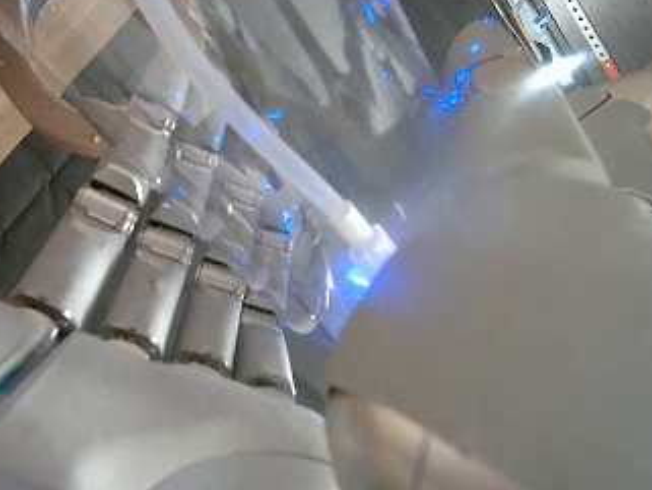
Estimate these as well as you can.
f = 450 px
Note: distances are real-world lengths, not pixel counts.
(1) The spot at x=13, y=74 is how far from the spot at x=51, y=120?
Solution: 2.6 centimetres.
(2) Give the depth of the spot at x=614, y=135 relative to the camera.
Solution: 25.5 centimetres.
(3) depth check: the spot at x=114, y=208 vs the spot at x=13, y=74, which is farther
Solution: The spot at x=13, y=74.
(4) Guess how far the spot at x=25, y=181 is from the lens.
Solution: 49.2 centimetres.
